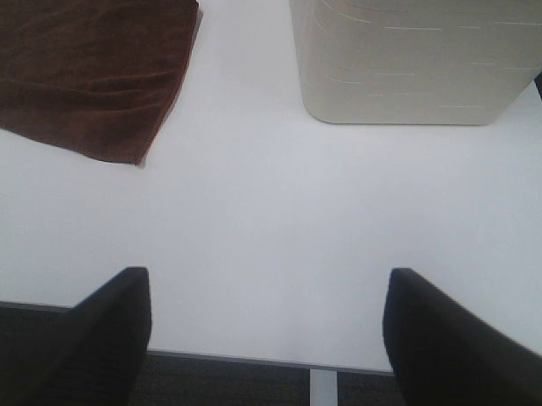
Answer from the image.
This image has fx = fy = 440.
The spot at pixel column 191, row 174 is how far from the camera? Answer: From the viewpoint of this photo, the spot at pixel column 191, row 174 is 42.6 centimeters away.
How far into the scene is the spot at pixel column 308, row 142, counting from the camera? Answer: The range from the camera to the spot at pixel column 308, row 142 is 44.8 centimeters.
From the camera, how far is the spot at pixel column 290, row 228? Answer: The camera sees the spot at pixel column 290, row 228 at a depth of 40.4 centimeters.
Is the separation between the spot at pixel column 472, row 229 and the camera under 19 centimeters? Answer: No
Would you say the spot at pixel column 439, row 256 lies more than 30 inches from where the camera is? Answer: No
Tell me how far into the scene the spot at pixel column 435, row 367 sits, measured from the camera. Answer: From the lens, the spot at pixel column 435, row 367 is about 9.3 centimeters away.
